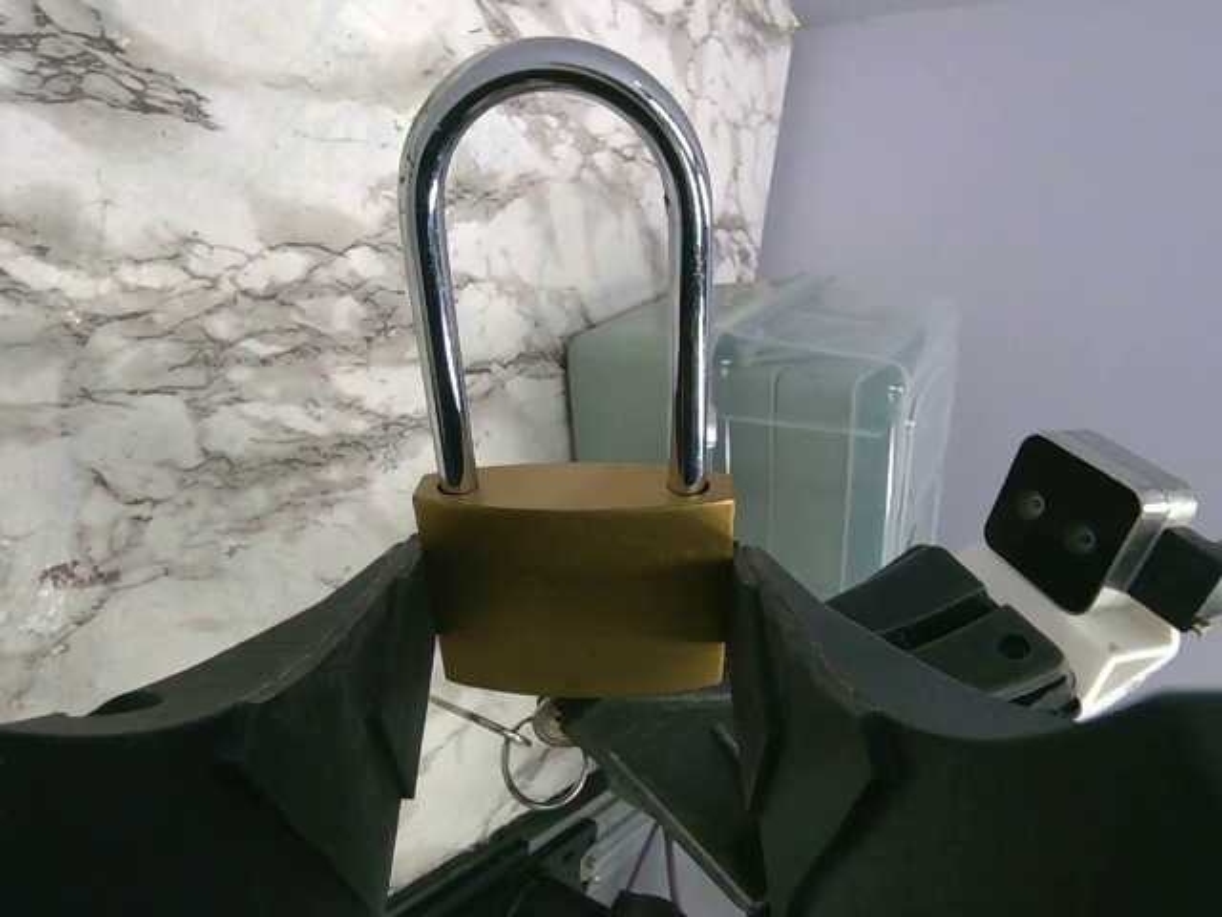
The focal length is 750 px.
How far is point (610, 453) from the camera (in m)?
0.488
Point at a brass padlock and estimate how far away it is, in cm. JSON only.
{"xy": [579, 577], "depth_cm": 13.5}
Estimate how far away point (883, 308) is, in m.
0.491
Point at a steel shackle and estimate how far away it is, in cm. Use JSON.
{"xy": [527, 65], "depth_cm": 9.9}
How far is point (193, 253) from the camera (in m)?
0.276
